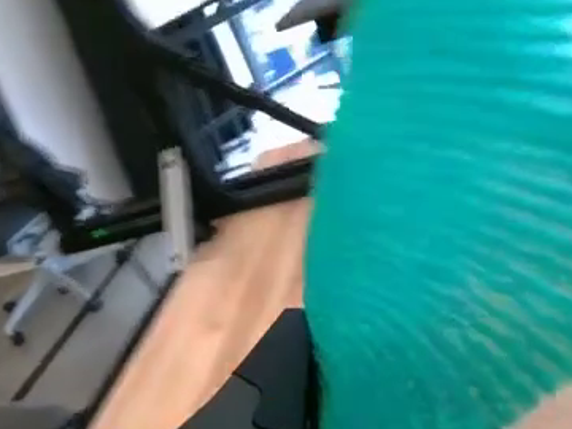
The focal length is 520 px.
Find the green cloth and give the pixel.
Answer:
[506, 228]

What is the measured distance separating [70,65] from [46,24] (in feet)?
0.769

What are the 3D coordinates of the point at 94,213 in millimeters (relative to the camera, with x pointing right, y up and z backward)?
(-295, 1, -773)

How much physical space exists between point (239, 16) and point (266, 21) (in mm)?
180

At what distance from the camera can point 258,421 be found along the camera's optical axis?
0.060 metres

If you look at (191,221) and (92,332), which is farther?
(92,332)

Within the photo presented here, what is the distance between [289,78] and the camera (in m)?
3.254

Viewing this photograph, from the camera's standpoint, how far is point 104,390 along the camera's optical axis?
0.450 metres

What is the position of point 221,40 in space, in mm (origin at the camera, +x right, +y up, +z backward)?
(-372, 992, -2967)

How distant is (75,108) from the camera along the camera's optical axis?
9.441 ft

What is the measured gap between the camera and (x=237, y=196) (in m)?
0.664

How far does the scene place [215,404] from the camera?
0.064 m

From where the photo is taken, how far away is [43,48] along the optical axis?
8.984ft

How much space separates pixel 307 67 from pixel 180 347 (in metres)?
3.000

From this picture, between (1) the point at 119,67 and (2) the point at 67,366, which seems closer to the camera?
(1) the point at 119,67

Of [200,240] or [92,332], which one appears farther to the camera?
[92,332]

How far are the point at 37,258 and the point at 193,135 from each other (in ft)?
6.631

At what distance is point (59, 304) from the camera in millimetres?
2452
